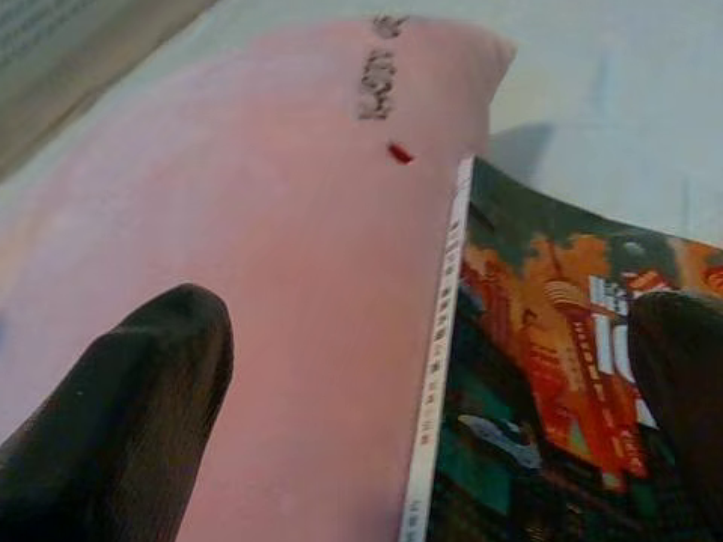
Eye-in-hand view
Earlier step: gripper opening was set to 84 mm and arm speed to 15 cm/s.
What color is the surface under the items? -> Pale, whitish
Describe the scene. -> A soft pink cushion-like object with dark markings and a small red tag lies on a pale surface. To its right is a book with a colorful orange and dark green cover showing a city tower, and a page-like item with lines of text is at the top left. Two dark gripper fingers reach in from the lower left and the right.
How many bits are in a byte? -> Eight
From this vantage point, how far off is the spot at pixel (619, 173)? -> The camera is 34 cm from the spot at pixel (619, 173).
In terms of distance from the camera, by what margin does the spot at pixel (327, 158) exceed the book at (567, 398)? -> 3 cm, approximately.
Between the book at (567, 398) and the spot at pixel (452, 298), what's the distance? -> roughly 5 cm
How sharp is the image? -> Soft and somewhat blurry
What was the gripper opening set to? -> 84 mm
